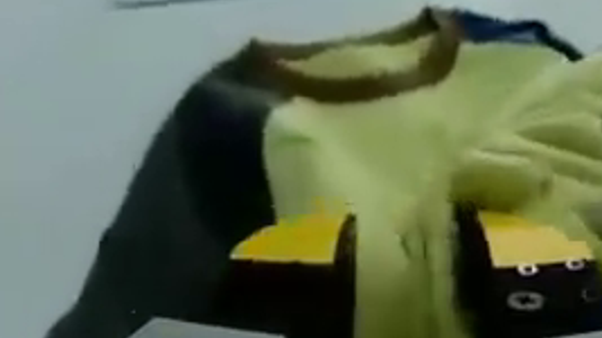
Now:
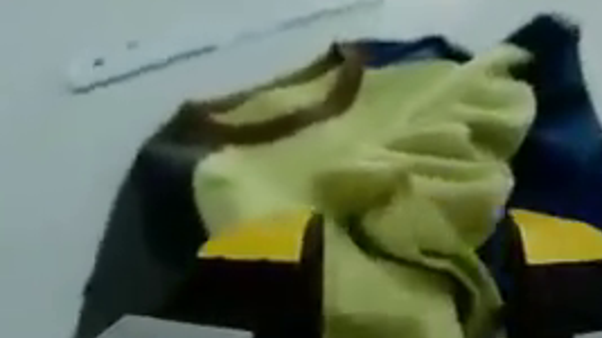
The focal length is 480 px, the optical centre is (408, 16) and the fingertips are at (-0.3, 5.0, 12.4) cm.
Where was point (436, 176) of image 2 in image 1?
[569, 174]
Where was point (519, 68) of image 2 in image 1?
out of view
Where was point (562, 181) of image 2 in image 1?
out of view
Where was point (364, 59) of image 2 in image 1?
[459, 31]
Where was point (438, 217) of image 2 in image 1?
[576, 219]
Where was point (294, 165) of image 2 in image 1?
[380, 135]
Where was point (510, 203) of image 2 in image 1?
out of view
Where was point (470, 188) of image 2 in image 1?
out of view
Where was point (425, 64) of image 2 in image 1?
[528, 48]
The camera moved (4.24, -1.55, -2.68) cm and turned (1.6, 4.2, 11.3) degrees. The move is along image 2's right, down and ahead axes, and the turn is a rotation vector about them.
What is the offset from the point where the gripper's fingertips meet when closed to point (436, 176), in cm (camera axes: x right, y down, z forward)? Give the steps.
In image 1: (569, 174)
Lens distortion: too large to triangulate
Depth by eye: about 18.8 cm
Right of the camera: about 1.2 cm
Down from the camera: about 6.6 cm
Offset = (right, down, depth) - fingertips = (1.2, 6.6, 18.8) - (-0.3, 5.0, 12.4) = (1.5, 1.6, 6.4) cm
Would the fingertips close on that exact spot? no
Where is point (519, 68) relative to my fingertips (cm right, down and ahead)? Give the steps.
In image 1: out of view, so can't triangulate
Depth by eye: about 27.7 cm
Right of the camera: about 6.6 cm
Down from the camera: about 3.1 cm
Offset = (right, down, depth) - fingertips = (6.6, 3.1, 27.7) - (-0.3, 5.0, 12.4) = (6.9, -1.9, 15.3) cm
Would the fingertips close on that exact spot? no
